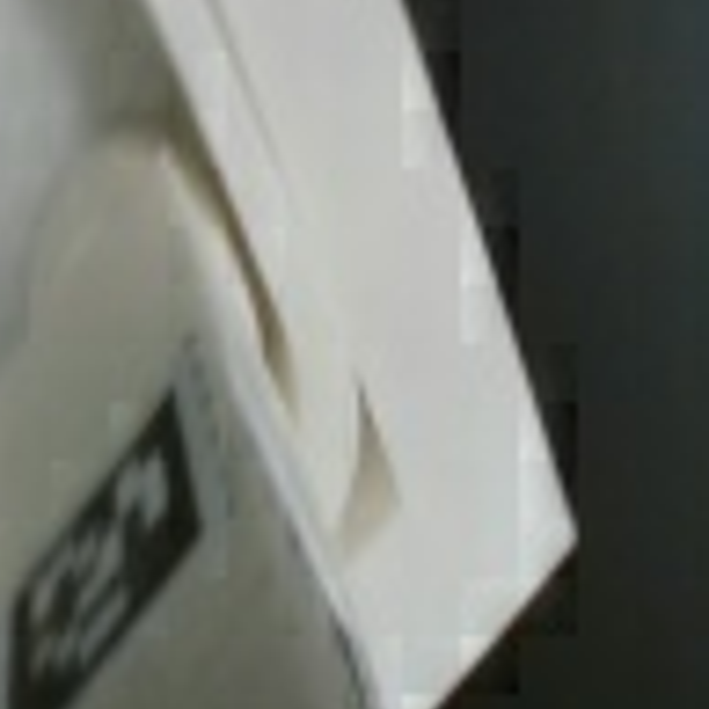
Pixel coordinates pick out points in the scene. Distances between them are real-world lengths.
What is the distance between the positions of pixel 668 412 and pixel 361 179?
0.08 metres

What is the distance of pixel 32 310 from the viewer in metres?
0.17

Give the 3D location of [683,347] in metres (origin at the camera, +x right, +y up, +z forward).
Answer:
(0.057, 0.001, 0.209)

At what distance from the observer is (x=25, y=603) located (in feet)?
0.38

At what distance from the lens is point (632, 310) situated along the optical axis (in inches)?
8.08

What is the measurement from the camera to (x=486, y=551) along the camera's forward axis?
0.17 metres

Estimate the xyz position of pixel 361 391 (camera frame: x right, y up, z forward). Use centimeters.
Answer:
(0.1, -0.3, 16.5)

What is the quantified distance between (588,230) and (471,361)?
41 mm

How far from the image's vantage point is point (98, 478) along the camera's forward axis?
0.12 m

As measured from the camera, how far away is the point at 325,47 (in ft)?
0.51

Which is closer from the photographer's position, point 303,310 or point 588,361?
point 303,310

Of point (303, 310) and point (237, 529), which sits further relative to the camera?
point (303, 310)

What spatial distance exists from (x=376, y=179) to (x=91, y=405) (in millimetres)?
47

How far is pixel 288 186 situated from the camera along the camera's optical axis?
6.15 inches

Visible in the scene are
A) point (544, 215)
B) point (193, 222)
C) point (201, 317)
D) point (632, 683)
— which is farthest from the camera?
point (632, 683)

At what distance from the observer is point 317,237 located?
15.9 cm

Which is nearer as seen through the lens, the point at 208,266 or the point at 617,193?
the point at 208,266

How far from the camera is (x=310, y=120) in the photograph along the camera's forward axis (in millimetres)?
155

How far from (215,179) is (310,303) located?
1.8cm

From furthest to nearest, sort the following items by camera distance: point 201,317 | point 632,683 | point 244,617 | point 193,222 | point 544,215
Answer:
point 632,683 > point 544,215 > point 193,222 > point 201,317 > point 244,617

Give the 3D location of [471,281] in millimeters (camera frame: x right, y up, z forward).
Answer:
(16, 6, 166)

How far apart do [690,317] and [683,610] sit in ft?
0.10

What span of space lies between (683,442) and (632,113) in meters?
0.04
